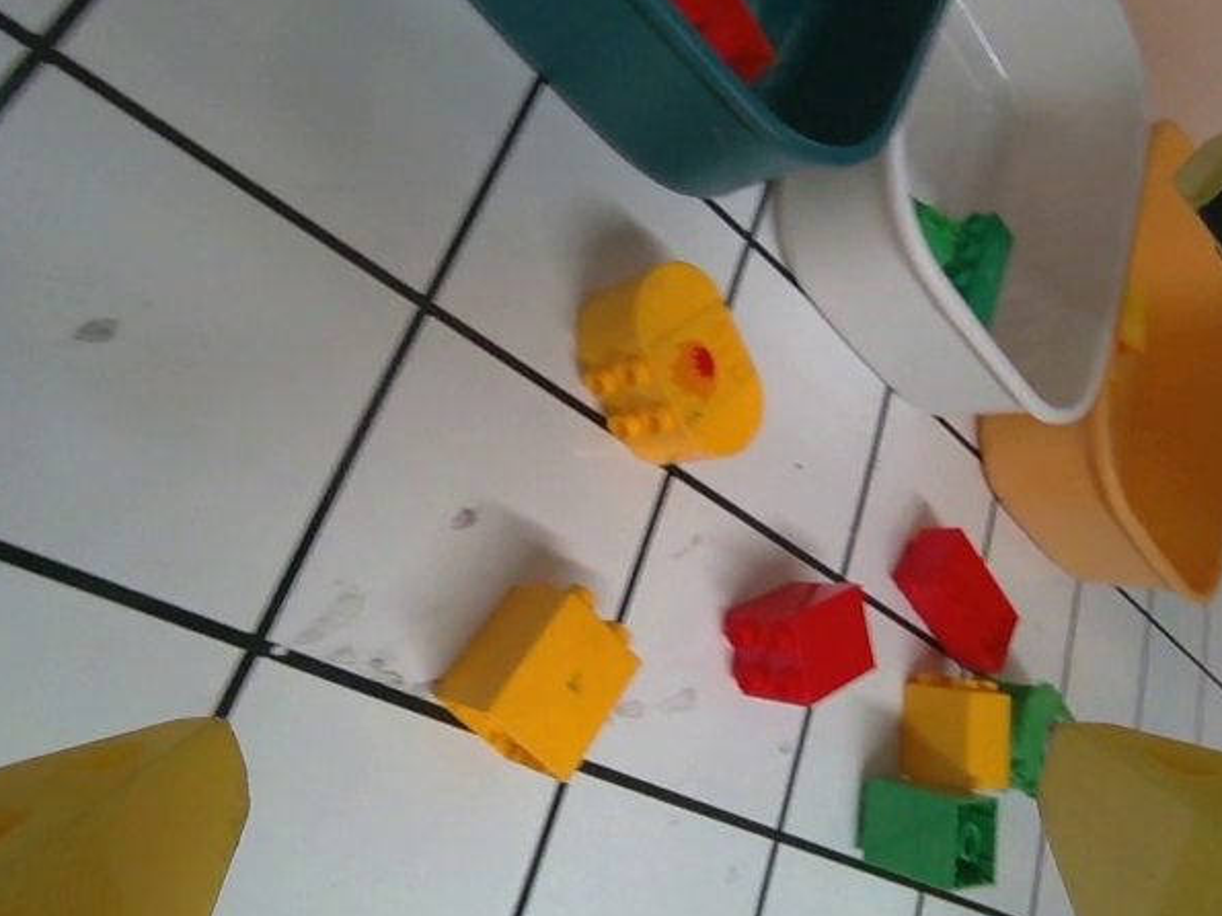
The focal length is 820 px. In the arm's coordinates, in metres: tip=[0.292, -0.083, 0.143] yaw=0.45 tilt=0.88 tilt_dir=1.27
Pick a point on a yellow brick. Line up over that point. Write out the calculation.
Yellow brick: at (537, 676)
Where the gripper would land: (286, 662)
Error right in the picture ≈ 0.052 m
Error up in the picture ≈ -0.003 m
Picture right, in the arm's axes = (cos(yaw), sin(yaw)) = (cos(0.45), sin(0.45)) = (0.900, 0.435)
Picture up, in the arm's axes = (-sin(yaw), cos(yaw)) = (-0.435, 0.900)
Move = error right × picture right + error up × picture up = 0.052 × (0.900, 0.435) + (-0.003) × (-0.435, 0.900) = (0.048, 0.020) m
Goal = tip + move = (0.292, -0.083) + (0.048, 0.020) = (0.340, -0.063) m
Distance to move = √(0.048² + 0.020²) = 0.052 m
Lined up to begin with (within 0.02 m)? 0.052 ≥ 0.02, so no
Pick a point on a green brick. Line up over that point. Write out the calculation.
Green brick: at (927, 830)
Where the gripper would land: (286, 662)
Error right in the picture ≈ 0.223 m
Error up in the picture ≈ -0.072 m
Picture right, in the arm's axes = (cos(yaw), sin(yaw)) = (cos(0.45), sin(0.45)) = (0.900, 0.435)
Picture up, in the arm's axes = (-sin(yaw), cos(yaw)) = (-0.435, 0.900)
Move = error right × picture right + error up × picture up = 0.223 × (0.900, 0.435) + (-0.072) × (-0.435, 0.900) = (0.232, 0.032) m
Goal = tip + move = (0.292, -0.083) + (0.232, 0.032) = (0.524, -0.051) m
Distance to move = √(0.232² + 0.032²) = 0.234 m
Lined up to begin with (within 0.02 m)? 0.234 ≥ 0.02, so no
